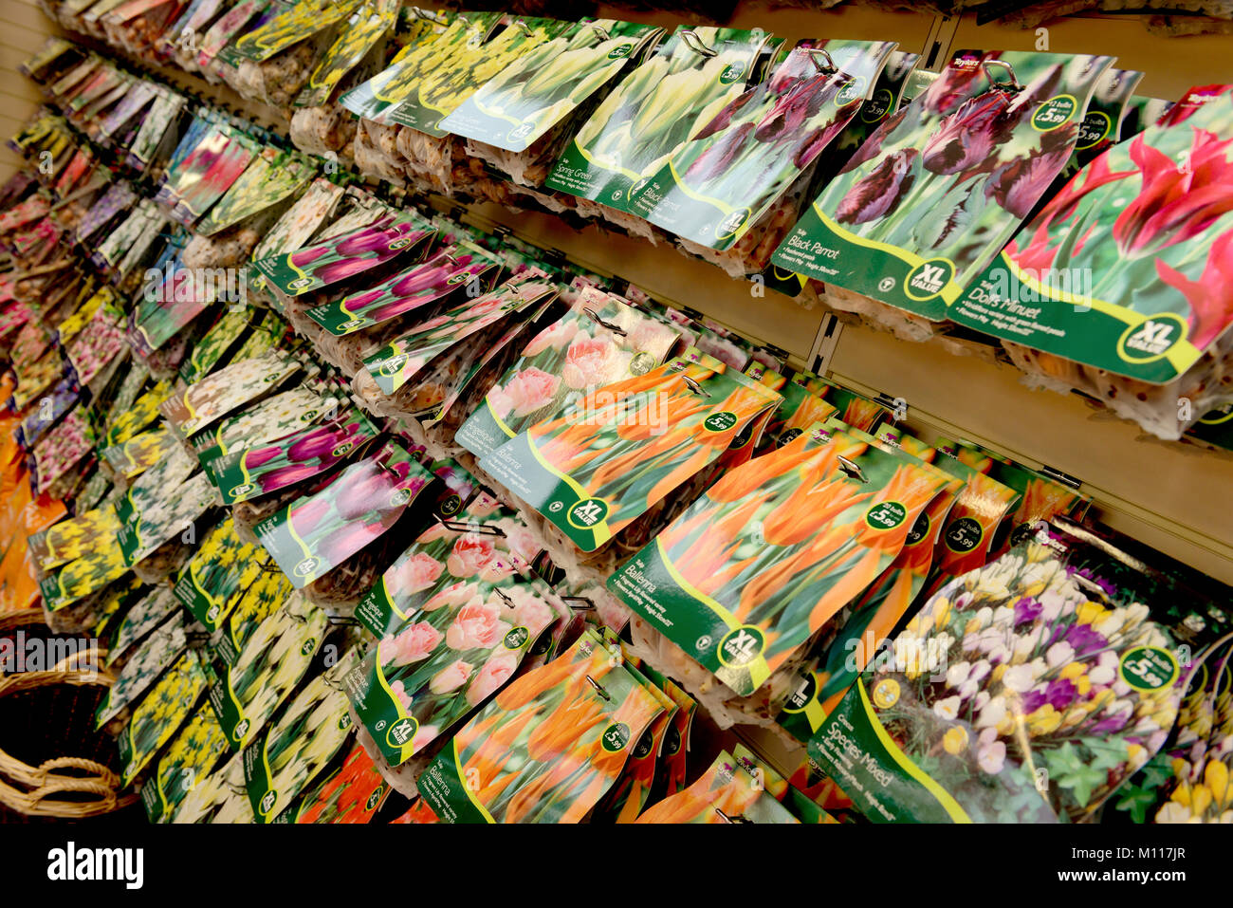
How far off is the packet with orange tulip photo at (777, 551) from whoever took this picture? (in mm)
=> 527
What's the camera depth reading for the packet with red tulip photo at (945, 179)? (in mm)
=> 493
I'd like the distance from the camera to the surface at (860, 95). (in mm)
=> 552
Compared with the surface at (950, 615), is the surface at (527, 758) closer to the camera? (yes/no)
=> No.
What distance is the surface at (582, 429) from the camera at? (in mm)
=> 637
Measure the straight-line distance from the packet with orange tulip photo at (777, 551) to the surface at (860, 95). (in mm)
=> 276
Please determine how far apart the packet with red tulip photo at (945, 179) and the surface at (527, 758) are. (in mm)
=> 440
